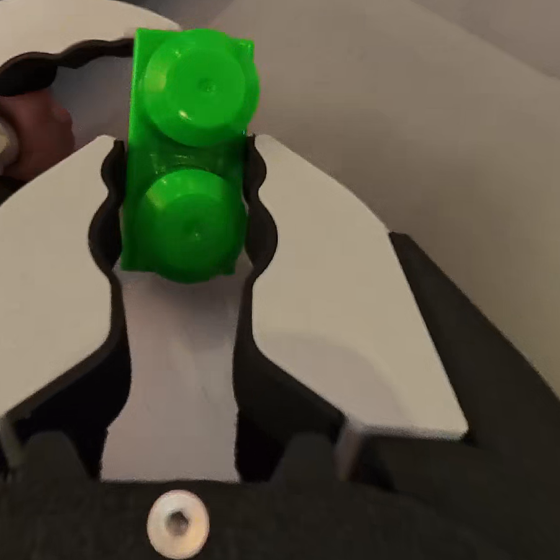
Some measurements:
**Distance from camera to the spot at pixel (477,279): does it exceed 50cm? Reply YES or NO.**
NO

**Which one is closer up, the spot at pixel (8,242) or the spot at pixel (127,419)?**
spot at pixel (8,242)

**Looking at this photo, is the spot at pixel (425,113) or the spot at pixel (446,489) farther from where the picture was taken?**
spot at pixel (425,113)

